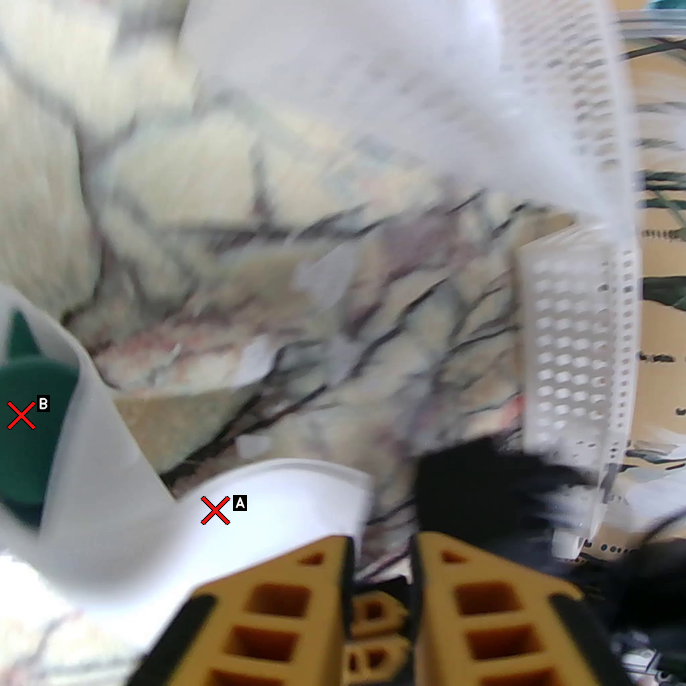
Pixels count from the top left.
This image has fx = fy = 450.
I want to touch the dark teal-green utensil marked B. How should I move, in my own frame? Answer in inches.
Left 3.5 in; up 0.9 in; forward 0.3 in
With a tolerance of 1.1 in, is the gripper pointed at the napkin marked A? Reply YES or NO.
NO
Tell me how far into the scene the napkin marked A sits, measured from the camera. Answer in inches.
5.6 in
